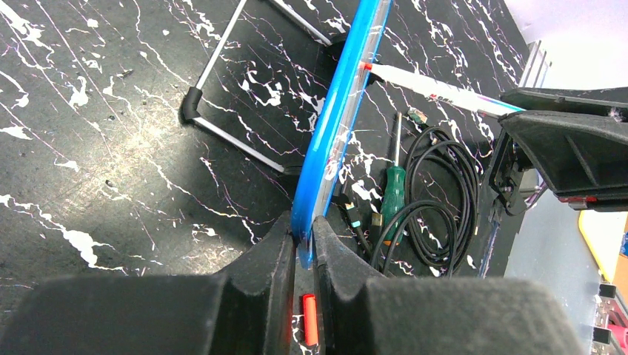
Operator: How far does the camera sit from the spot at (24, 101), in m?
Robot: 0.198 metres
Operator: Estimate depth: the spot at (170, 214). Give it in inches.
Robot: 9.4 inches
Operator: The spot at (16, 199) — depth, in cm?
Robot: 19.2 centimetres
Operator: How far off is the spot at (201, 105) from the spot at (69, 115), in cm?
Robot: 8.9 centimetres
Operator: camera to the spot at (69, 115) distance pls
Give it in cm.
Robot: 21.0 centimetres
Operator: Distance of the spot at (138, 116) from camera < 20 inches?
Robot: yes
